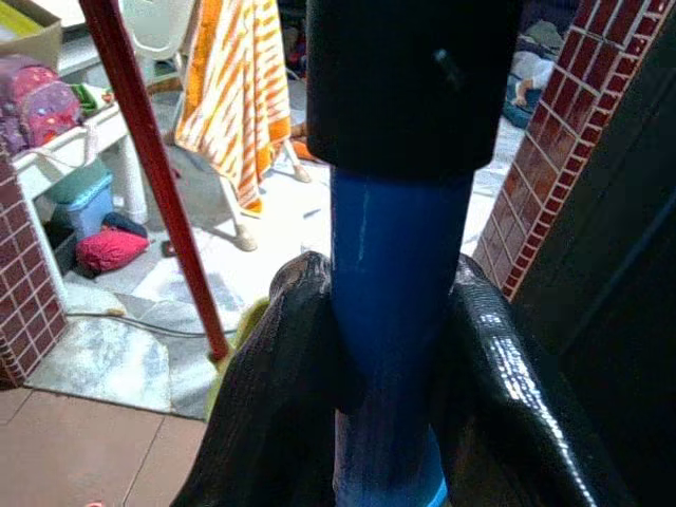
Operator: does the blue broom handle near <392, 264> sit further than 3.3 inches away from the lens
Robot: No.
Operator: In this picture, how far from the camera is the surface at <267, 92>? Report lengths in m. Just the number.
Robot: 1.330
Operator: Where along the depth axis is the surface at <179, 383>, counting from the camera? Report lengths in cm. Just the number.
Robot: 94.9
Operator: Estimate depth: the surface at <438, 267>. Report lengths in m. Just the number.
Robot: 0.062
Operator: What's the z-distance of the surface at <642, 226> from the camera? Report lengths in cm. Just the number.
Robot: 54.4
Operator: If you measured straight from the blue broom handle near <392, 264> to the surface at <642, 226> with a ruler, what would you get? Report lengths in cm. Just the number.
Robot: 61.5
